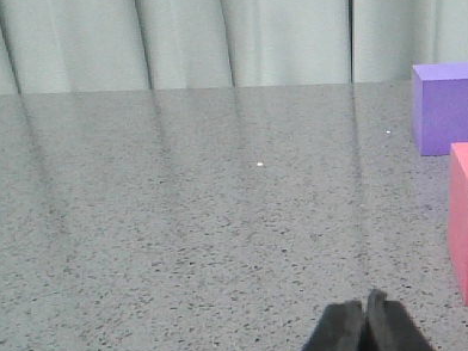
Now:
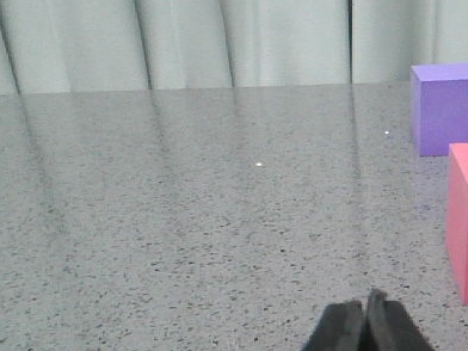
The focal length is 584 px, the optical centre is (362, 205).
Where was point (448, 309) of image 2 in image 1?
[450, 310]
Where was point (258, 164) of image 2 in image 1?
[259, 164]
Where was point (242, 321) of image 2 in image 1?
[244, 322]
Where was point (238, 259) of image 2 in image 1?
[239, 259]
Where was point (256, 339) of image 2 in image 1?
[257, 340]
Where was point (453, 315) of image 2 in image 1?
[454, 316]
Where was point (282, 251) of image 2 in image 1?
[283, 251]
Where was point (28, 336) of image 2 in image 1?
[28, 337]
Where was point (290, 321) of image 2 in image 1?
[291, 322]
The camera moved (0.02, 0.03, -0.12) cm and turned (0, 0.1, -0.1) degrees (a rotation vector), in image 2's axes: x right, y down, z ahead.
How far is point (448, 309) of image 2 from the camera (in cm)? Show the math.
Match in image 1: (450, 310)
Lens distortion: small
With the camera's turn undone = (450, 310) rotated by (0, -0.1, 0.1) degrees = (449, 310)
Disparity in x = 449 − 448 = 1 px, too small to triangulate
Depth by eye ≈ 26.8 cm
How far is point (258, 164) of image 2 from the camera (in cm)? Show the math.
Match in image 1: (259, 164)
Lens distortion: small
With the camera's turn undone = (259, 164) rotated by (0, -0.1, 0.1) degrees = (258, 164)
Disparity in x = 258 − 258 = 0 px, too small to triangulate
Depth by eye ≈ 45.7 cm
